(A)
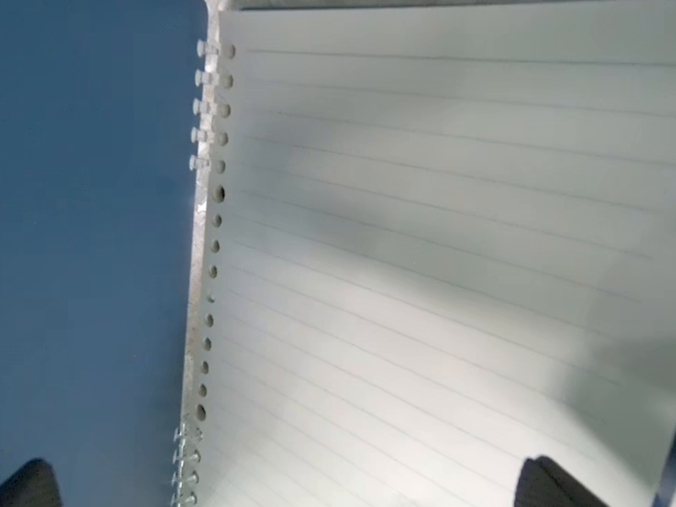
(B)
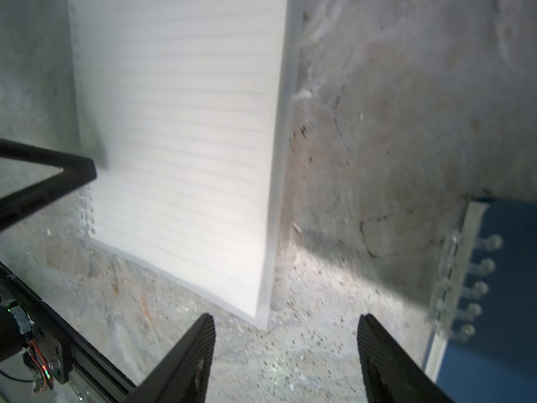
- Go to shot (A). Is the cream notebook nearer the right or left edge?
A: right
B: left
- A: right
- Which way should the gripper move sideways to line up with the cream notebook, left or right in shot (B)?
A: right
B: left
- B: left
